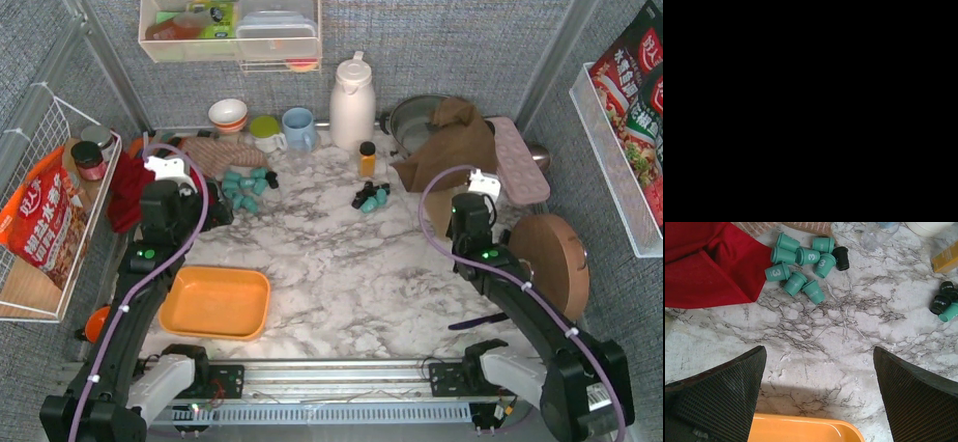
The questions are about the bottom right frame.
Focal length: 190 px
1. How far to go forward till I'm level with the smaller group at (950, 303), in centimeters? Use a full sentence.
The approach depth from the fingertips to the smaller group at (950, 303) is about 23.8 centimeters.
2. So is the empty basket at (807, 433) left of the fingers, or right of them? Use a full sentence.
Aligning the TCP with the empty basket at (807, 433) requires a shift to the left.
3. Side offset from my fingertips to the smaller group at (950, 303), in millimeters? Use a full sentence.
To line the gripper up with the smaller group at (950, 303), it needs to move 305 millimeters to the right.
